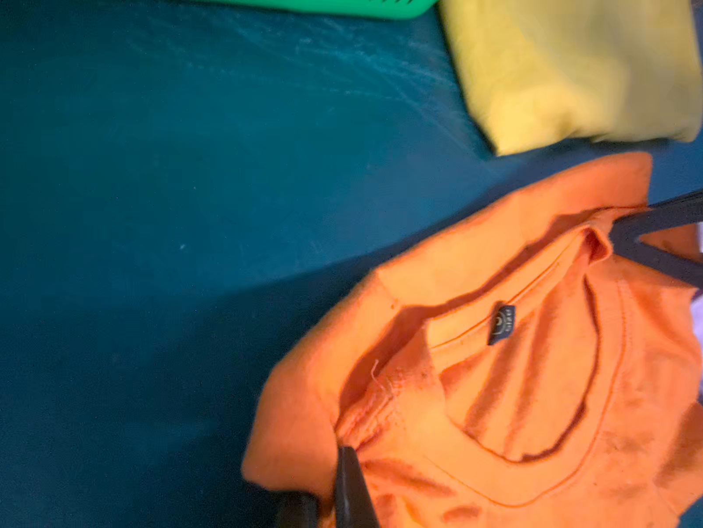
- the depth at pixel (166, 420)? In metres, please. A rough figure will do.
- 0.09 m
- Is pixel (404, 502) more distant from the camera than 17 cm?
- no
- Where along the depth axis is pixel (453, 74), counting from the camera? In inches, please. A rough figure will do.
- 7 in
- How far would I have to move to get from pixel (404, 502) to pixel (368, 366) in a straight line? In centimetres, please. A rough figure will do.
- 5 cm
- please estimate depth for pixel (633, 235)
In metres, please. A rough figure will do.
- 0.18 m
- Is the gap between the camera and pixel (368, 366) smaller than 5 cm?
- no
